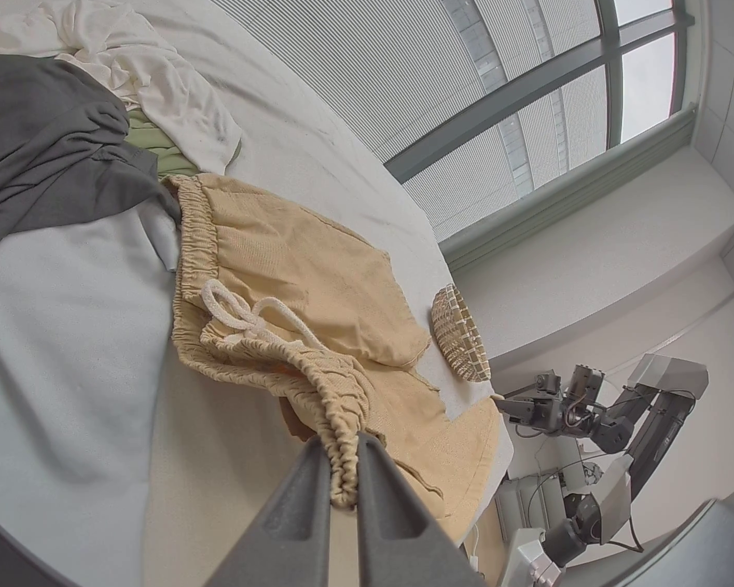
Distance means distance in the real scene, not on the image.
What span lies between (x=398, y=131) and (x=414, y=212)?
1.536 feet

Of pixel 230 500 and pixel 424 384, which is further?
pixel 424 384

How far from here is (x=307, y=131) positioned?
0.566 m

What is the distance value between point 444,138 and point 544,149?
0.772m

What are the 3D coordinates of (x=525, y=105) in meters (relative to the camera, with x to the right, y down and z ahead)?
(0.867, -0.990, 1.152)

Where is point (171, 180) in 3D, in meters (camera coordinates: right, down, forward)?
(-0.161, -0.096, 0.180)

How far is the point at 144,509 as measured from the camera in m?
0.094

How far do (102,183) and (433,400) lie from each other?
50.5 centimetres

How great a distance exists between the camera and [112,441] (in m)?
0.095

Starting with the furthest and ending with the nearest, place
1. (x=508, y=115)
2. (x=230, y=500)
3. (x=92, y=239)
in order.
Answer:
(x=508, y=115) > (x=230, y=500) > (x=92, y=239)

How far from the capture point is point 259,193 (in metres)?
0.280

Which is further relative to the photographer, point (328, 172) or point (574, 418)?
point (328, 172)

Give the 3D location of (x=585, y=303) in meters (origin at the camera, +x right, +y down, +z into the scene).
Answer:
(1.585, 0.067, 1.660)

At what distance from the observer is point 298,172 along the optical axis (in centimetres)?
43.8

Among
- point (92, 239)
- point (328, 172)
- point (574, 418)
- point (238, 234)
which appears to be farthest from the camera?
point (328, 172)

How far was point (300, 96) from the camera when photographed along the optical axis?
0.695 m

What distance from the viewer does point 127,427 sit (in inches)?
4.17

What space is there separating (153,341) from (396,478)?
0.167m

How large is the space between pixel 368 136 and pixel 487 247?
1.236 meters

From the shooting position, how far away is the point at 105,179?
0.400 ft

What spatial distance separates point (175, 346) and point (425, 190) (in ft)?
5.477

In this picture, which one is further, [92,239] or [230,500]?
[230,500]

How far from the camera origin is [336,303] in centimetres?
31.7
